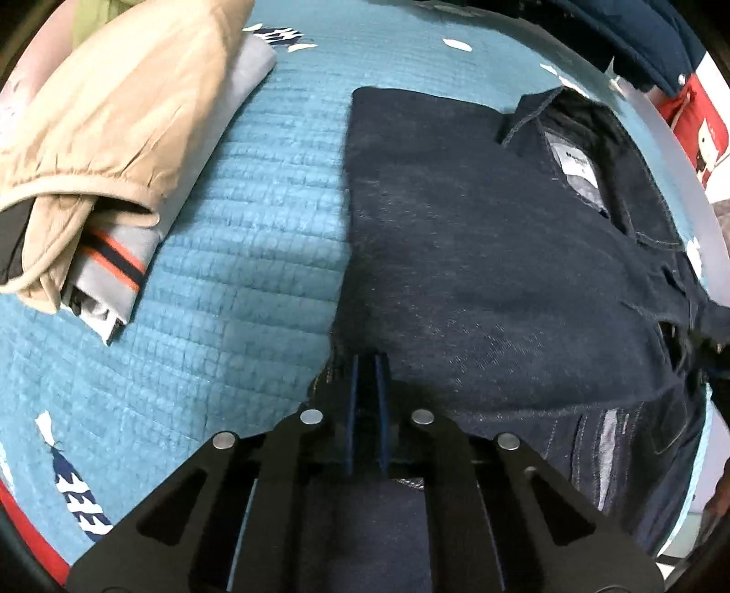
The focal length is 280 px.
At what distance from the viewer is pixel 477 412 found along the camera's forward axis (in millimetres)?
118

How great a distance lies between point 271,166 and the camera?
0.17m

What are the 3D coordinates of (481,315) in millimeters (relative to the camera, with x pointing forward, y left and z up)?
(130, -56, -9)

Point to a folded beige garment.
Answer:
[104,137]

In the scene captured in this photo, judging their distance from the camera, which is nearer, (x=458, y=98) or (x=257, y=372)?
(x=257, y=372)

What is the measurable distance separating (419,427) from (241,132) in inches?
9.04

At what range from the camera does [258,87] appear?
200mm

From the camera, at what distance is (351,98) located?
0.20 meters

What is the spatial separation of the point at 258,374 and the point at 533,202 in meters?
0.20

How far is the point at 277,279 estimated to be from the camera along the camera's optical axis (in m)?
0.15

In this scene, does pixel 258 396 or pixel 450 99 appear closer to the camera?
pixel 258 396

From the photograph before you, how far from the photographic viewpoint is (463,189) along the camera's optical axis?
0.509 feet

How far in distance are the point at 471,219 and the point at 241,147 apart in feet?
0.56

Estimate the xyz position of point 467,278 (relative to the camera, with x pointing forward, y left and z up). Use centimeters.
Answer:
(13.6, -5.1, 1.0)

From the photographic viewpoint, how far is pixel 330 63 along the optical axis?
22.4 centimetres

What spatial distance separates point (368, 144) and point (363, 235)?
7.5 cm

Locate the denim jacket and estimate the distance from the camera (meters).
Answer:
(478,255), 0.141 meters

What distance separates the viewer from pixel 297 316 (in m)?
0.14

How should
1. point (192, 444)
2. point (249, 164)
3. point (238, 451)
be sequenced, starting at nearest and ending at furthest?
point (238, 451) → point (192, 444) → point (249, 164)

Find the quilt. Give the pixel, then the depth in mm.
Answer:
[255,237], 153 mm
